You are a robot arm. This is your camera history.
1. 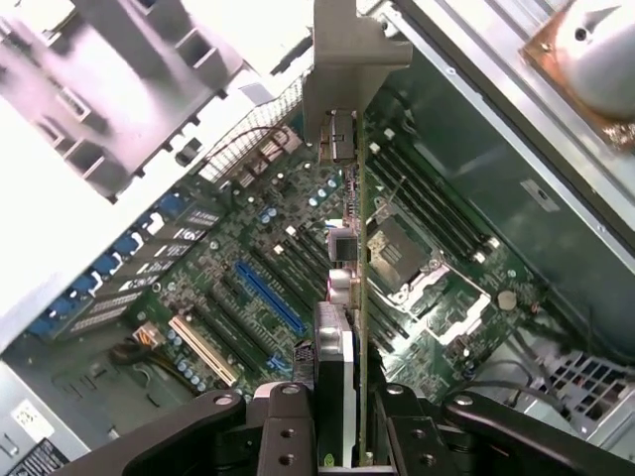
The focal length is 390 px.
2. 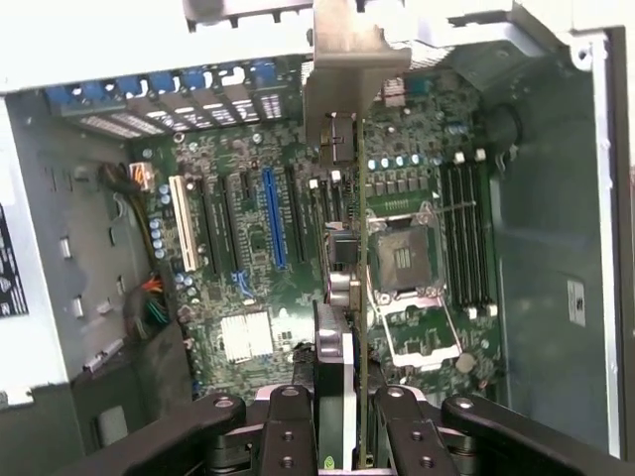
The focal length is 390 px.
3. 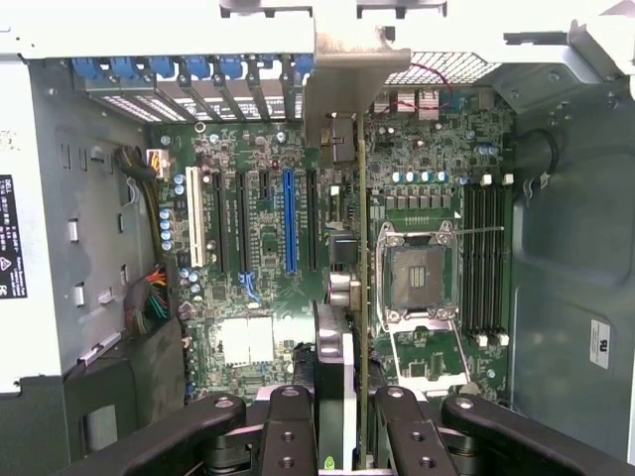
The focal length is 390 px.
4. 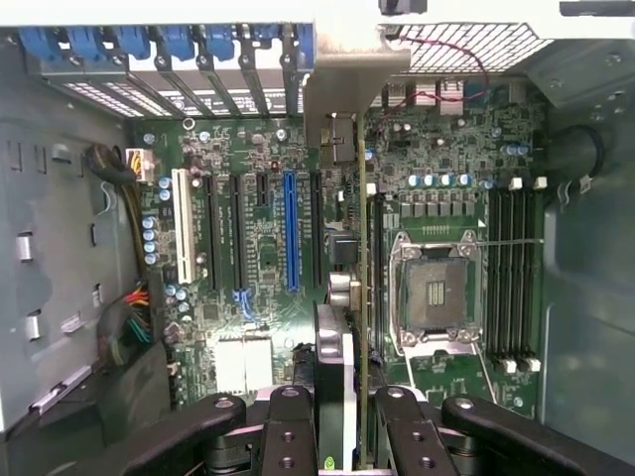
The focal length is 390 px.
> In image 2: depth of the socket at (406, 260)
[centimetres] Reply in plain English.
It's roughly 37.6cm from the lens.
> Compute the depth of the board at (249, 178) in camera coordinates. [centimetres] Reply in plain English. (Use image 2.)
That's 35.8cm.
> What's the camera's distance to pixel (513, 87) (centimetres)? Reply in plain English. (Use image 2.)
Its depth is about 30.2cm.
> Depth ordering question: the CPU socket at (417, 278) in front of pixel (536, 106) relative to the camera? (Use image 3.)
no
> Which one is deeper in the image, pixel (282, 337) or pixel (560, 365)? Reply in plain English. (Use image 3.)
Pixel (282, 337), I'd say.
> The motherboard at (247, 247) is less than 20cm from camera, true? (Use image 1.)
no
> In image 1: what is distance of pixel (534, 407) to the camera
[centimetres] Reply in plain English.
Approximately 30.9cm.
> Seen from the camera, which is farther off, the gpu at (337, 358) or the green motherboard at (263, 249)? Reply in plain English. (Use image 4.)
Looks like the green motherboard.
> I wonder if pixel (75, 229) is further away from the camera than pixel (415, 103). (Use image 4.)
no
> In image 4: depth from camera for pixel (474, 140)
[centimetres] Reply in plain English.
Depth: 31.0cm.
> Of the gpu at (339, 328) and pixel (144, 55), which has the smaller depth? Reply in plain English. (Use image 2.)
The gpu at (339, 328), it seems.
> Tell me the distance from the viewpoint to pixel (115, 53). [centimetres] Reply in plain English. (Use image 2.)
Roughly 20.3cm from the viewpoint.
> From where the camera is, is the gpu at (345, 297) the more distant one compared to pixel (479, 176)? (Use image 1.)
no
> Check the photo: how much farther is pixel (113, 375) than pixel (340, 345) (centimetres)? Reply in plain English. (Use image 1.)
Roughly 19.1cm.
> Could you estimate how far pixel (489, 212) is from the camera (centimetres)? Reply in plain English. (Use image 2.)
Around 37.7cm.
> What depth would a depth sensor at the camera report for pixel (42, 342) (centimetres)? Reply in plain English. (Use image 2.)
Pixel (42, 342) sits about 22.2cm away.
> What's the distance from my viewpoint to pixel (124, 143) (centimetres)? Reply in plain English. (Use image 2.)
The depth is 34.3cm.
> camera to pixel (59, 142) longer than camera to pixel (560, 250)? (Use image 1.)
yes
